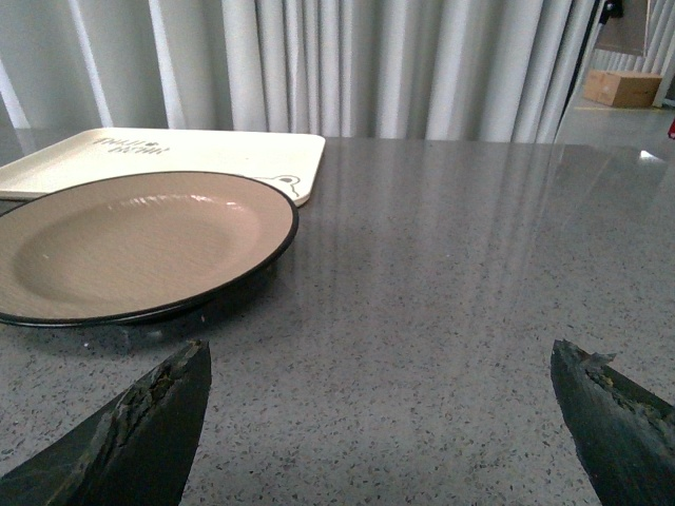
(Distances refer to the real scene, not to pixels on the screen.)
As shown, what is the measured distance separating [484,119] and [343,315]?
22.58 inches

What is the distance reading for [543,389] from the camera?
0.785 feet

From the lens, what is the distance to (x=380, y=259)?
0.363 metres

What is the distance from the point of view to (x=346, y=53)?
646 millimetres

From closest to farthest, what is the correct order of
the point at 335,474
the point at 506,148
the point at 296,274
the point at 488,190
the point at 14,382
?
the point at 335,474, the point at 14,382, the point at 296,274, the point at 488,190, the point at 506,148

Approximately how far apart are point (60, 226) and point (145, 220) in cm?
6.3

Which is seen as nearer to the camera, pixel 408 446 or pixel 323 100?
pixel 408 446

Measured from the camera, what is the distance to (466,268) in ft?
1.160

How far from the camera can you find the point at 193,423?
90 mm

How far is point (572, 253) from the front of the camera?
379 millimetres

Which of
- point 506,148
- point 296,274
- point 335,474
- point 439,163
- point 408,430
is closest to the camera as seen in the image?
point 335,474

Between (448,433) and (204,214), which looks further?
(204,214)

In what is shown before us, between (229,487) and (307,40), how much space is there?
62.7cm

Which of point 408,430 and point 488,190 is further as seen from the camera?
point 488,190

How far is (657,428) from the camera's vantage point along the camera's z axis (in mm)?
71

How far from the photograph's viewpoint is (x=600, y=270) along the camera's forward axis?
0.354 meters

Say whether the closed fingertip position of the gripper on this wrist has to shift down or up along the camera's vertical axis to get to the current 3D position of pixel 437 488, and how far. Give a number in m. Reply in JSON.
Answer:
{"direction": "down", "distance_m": 0.081}

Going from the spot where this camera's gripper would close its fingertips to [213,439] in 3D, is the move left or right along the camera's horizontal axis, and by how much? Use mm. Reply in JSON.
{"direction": "left", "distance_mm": 70}

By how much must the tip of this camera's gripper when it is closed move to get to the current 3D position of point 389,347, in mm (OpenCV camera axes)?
(25, 34, 167)

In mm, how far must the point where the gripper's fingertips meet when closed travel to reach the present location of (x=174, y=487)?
50

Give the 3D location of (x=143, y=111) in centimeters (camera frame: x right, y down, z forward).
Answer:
(-34.2, -26.0, 73.6)

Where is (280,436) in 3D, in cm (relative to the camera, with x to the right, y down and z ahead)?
(-2.9, 9.0, 20.9)

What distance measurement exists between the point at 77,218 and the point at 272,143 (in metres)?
0.363

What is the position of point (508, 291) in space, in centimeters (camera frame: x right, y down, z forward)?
(13.3, 2.6, 32.5)

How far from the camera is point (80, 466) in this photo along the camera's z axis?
0.200 ft

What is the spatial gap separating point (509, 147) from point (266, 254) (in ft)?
1.797
